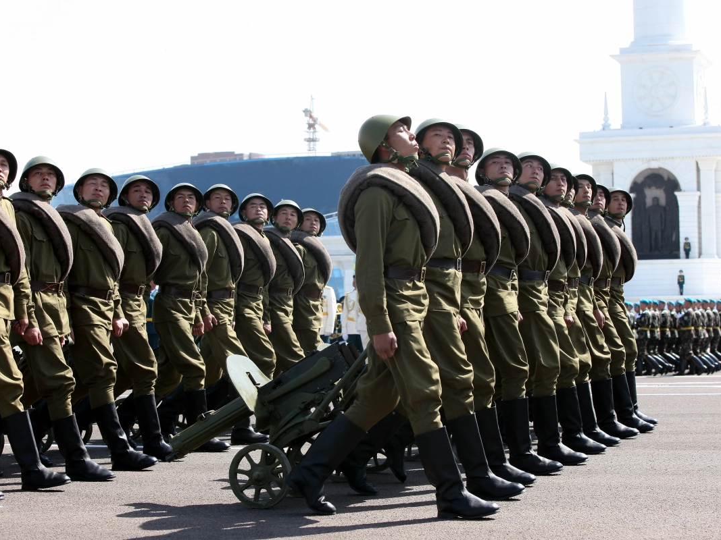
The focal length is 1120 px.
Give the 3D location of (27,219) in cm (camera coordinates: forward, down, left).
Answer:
(735, -33, 219)

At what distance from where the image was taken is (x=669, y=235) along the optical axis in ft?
157

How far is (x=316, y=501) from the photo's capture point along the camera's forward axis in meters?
5.85

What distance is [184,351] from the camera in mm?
8745

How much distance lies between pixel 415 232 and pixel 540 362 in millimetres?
2230

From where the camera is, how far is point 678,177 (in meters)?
48.4

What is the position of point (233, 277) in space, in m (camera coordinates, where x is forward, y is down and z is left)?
(9.81, 0.07, 1.11)

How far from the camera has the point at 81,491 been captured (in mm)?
6801

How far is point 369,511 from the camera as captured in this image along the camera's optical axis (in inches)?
238

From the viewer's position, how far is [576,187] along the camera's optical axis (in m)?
10.0

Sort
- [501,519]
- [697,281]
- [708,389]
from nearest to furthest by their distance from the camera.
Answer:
[501,519], [708,389], [697,281]

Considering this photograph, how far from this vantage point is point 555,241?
8201 millimetres

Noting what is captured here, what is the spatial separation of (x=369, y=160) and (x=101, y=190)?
9.16 ft

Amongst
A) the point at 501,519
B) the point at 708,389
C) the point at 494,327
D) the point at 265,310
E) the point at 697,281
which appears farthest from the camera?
the point at 697,281

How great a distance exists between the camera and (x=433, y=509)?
6.05m

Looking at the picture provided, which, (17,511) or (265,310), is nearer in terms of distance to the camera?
(17,511)

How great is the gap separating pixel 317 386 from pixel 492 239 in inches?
54.7

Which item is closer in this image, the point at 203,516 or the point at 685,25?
the point at 203,516

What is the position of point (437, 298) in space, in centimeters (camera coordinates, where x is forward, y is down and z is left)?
(606, 15, -42)

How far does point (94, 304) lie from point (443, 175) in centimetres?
276

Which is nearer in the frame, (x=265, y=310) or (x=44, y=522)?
(x=44, y=522)

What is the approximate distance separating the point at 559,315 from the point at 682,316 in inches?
617

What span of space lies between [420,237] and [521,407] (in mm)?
1885
